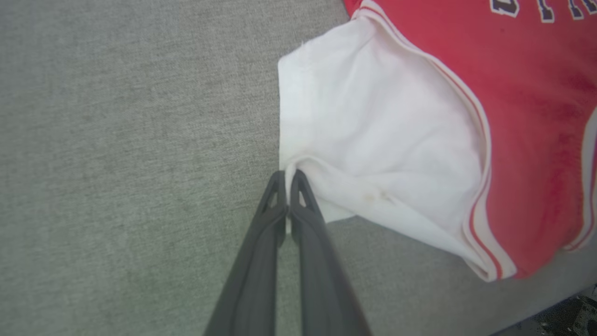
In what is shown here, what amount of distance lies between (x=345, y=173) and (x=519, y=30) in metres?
0.155

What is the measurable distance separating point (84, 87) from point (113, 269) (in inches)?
3.81

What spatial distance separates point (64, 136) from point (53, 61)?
4.8 centimetres

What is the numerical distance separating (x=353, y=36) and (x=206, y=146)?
0.102 metres

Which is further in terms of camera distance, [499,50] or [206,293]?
[499,50]

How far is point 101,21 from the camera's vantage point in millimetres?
127

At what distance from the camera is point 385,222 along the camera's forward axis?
118 mm

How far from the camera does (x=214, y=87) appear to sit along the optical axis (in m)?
0.122

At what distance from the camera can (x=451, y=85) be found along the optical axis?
0.423ft

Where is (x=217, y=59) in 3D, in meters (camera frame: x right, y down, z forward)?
(-0.045, -0.057, 0.125)

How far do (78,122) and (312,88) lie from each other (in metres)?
0.125

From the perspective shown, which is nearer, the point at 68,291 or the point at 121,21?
the point at 68,291

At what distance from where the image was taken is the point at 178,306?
10.7cm

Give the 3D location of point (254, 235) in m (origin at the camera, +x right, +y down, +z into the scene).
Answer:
(-0.013, 0.022, 0.068)

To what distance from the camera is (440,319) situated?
0.389 ft

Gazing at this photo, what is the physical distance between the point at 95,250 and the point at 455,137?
0.195 metres

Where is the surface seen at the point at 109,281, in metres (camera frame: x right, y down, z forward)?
(-0.090, 0.058, 0.105)

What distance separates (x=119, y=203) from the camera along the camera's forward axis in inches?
4.31

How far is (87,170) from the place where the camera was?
0.111 meters

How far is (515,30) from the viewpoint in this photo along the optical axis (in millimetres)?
140
